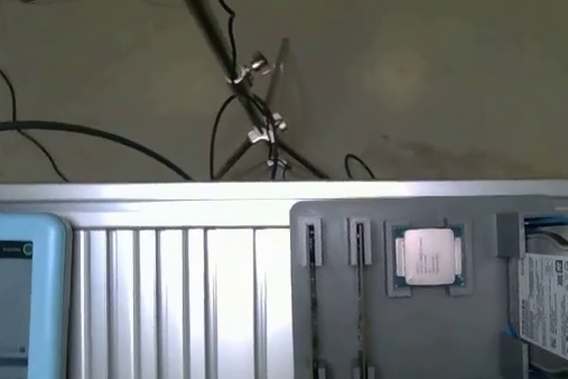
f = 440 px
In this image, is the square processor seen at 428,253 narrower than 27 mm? No
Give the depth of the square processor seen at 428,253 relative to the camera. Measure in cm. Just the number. 33.0
